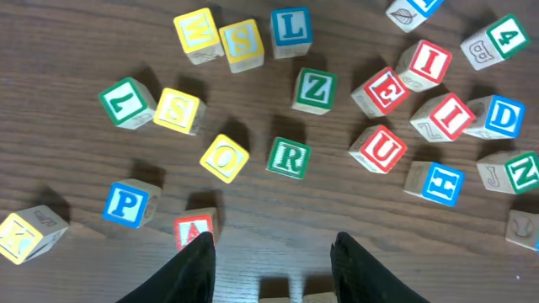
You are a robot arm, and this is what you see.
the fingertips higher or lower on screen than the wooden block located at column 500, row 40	lower
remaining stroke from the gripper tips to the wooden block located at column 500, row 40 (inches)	7.0
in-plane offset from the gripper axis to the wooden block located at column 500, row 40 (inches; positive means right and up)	[7.6, 2.2]
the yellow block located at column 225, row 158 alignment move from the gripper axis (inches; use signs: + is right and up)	[-1.4, -1.1]
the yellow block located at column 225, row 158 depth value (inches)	8.5
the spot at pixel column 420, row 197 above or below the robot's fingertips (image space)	above
